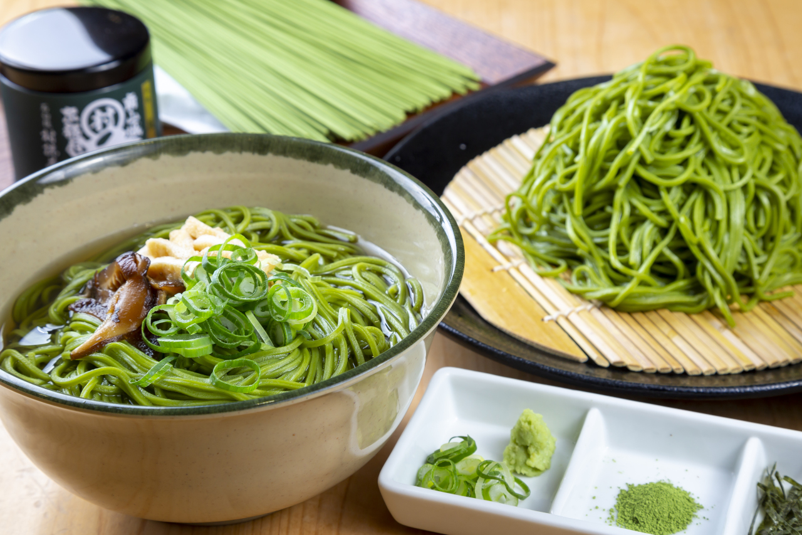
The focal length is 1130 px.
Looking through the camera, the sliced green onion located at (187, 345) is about 0.388m away.
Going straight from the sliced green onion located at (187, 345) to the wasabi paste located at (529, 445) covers 0.145m.
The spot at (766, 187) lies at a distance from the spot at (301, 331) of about 0.279m.
